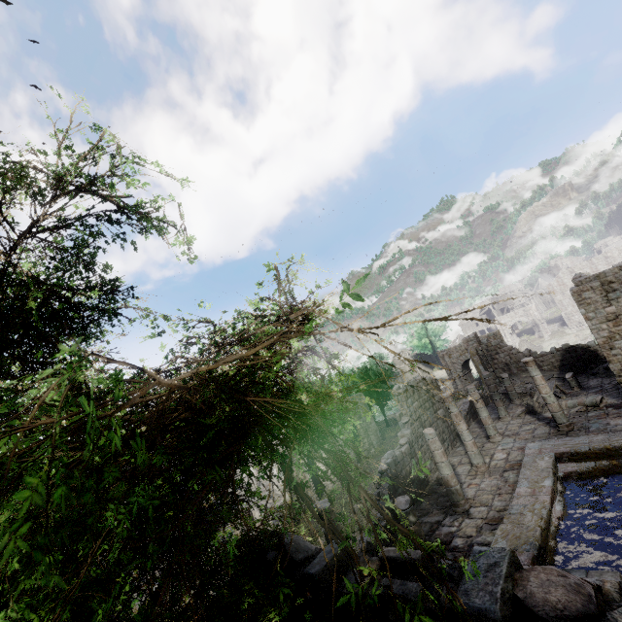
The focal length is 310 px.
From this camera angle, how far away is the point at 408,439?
55.1 ft

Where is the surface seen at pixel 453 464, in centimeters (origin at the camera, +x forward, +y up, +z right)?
(1738, -855, 795)

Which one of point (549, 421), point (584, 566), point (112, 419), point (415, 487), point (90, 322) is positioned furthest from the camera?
point (549, 421)

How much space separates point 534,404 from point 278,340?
83.6ft

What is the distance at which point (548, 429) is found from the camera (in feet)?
56.2

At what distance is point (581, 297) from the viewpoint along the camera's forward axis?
16.9 meters

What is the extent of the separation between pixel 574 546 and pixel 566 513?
6.01 ft

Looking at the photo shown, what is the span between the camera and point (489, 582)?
3.15 m

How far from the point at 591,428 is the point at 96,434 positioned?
21104 mm

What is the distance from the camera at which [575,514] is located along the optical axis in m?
10.8

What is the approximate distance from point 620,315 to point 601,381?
7400 millimetres

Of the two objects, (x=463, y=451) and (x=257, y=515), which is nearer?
(x=463, y=451)

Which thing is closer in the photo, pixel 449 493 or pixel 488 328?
pixel 449 493

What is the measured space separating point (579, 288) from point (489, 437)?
32.0 feet

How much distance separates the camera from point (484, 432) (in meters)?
20.2

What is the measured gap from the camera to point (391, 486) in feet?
47.2

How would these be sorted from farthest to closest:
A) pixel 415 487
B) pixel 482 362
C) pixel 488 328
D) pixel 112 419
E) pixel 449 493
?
pixel 488 328, pixel 482 362, pixel 415 487, pixel 449 493, pixel 112 419

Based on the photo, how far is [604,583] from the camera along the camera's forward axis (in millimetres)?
2932

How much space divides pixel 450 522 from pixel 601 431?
29.0 feet

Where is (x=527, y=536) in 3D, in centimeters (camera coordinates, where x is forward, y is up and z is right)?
(974, -708, 677)

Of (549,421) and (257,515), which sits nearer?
(549,421)

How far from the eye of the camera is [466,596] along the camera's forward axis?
312cm

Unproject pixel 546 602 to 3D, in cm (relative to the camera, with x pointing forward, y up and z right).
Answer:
(284, -266, 215)
